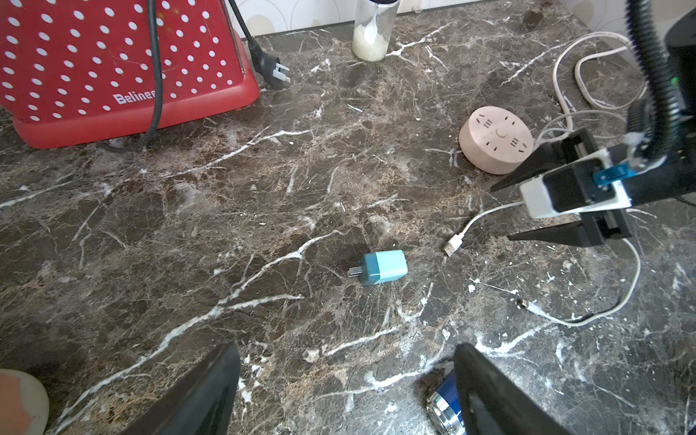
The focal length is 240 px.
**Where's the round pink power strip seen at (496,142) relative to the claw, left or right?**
Right, judging by the image.

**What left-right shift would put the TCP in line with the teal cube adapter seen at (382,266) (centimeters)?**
About 3.9 centimeters to the right, I think.

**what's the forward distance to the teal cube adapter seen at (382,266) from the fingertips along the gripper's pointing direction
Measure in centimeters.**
Close to 14.3 centimeters.

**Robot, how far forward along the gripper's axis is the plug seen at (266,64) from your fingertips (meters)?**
0.353 meters in the pointing direction.

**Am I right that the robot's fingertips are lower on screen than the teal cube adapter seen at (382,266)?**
Yes.

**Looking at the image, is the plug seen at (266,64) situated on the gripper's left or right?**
Easy: left.

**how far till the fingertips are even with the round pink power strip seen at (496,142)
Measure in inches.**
The round pink power strip seen at (496,142) is 11.8 inches ahead.

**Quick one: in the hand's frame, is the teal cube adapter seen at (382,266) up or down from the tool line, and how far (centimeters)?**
The gripper's vertical error to the teal cube adapter seen at (382,266), expressed in its own frame, is 7.1 centimeters down.

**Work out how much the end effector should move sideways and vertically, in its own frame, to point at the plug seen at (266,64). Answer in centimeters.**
Aligning the claw with the plug seen at (266,64) in the tool frame takes 11.5 centimeters to the left and 11.3 centimeters up.

